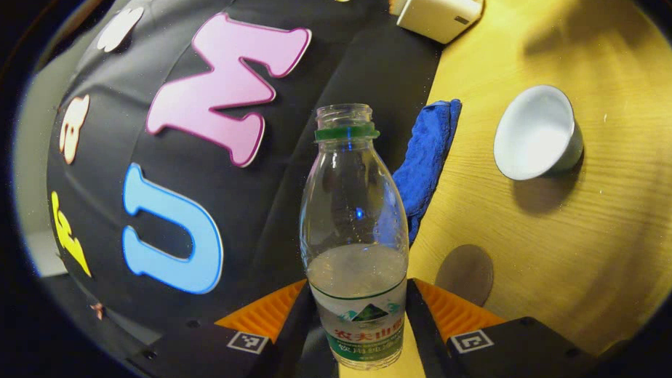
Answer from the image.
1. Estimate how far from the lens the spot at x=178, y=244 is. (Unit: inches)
roughly 17.5 inches
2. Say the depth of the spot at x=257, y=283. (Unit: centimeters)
roughly 49.9 centimeters
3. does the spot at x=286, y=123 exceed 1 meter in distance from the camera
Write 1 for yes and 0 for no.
0
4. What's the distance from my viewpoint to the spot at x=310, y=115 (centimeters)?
roughly 44.8 centimeters
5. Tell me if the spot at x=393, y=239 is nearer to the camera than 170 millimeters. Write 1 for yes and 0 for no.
1
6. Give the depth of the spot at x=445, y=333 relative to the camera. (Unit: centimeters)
roughly 7.5 centimeters
